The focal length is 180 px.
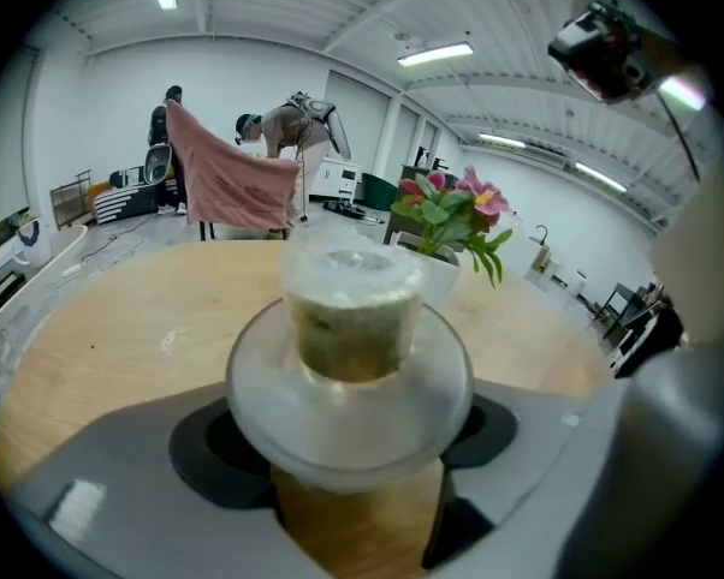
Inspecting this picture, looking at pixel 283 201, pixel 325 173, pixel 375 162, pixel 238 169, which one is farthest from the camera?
pixel 375 162

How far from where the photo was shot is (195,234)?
119.4 cm

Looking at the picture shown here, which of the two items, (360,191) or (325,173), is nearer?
(325,173)

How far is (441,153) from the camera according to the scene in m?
4.589

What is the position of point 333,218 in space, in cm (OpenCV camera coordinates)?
(-39.0, -100.1, 240.9)

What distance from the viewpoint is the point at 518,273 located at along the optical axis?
204.0 cm

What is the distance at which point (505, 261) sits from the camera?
2165mm

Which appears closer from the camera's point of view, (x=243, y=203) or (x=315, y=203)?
(x=243, y=203)

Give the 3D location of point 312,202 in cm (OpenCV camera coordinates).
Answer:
(-90.3, -159.7, 305.1)

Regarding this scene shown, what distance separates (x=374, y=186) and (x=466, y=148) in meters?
4.215

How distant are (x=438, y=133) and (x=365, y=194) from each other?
3270mm

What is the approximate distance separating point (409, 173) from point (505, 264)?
1939 mm

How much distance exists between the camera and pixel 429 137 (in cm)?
425.2

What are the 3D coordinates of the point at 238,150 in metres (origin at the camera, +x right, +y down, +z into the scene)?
(-0.538, -0.616, 0.583)

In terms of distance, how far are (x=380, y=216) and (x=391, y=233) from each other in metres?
1.944

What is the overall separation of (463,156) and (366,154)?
386.3 cm

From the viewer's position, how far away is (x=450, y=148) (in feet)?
15.250

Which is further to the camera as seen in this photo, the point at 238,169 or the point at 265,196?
the point at 265,196

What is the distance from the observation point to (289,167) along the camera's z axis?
30.14 inches

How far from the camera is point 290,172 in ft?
2.595

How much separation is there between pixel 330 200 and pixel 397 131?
269.2 cm

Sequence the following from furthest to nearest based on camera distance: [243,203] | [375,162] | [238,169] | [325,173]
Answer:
[375,162] > [325,173] > [243,203] > [238,169]

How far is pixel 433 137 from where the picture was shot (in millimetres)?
4309
